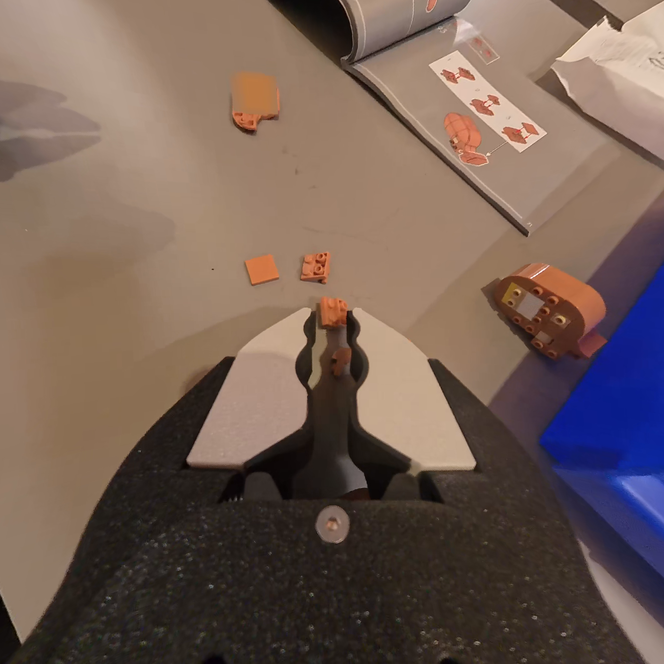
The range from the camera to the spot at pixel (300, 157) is 0.191 metres.
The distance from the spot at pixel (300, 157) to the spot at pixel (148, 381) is 0.169 metres.
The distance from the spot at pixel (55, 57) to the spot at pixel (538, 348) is 0.374 metres.
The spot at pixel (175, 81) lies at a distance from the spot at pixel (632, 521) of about 0.348 metres.
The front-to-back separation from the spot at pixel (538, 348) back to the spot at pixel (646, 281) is 0.028 metres.
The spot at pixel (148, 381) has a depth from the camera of 0.140 metres.
